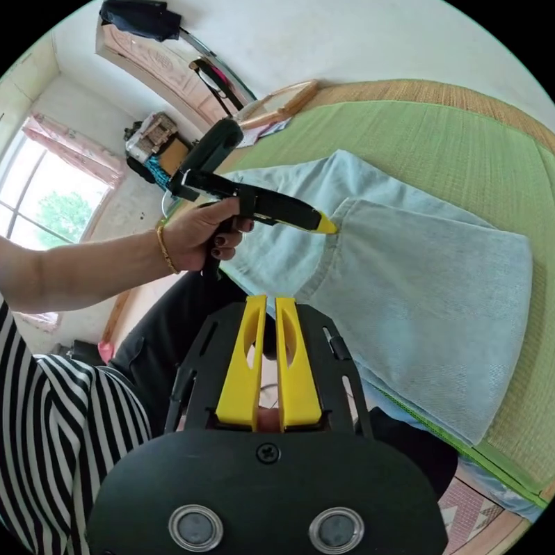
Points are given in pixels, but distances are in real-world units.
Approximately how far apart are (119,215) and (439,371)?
14.049 ft

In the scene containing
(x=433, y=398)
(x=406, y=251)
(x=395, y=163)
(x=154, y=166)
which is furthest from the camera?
(x=154, y=166)

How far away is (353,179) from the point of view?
420 millimetres

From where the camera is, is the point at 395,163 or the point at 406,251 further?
the point at 395,163

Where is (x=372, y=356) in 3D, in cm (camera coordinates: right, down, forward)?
(15.0, 11.8, 26.8)

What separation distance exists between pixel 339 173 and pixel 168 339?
0.584m

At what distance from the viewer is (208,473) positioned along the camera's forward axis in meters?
0.032

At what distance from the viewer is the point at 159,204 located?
320.7 cm

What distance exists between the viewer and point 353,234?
366 mm

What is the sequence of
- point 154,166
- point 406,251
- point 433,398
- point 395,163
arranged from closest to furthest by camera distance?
1. point 433,398
2. point 406,251
3. point 395,163
4. point 154,166

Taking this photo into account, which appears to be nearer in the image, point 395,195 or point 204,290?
point 395,195

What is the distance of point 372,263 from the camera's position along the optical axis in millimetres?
323

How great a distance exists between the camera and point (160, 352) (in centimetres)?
37.5

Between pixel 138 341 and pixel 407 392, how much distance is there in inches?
22.59

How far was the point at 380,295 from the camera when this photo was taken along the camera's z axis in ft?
0.971

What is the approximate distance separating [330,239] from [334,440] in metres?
0.380

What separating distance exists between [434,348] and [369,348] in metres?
0.102

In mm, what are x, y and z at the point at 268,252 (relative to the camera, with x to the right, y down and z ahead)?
(-22, -59, 464)

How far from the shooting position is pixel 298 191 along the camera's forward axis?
514mm

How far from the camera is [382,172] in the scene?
1.250 ft

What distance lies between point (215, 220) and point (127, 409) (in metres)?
0.357

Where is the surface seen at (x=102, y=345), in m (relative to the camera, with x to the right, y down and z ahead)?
(-3.727, 1.306, 2.960)
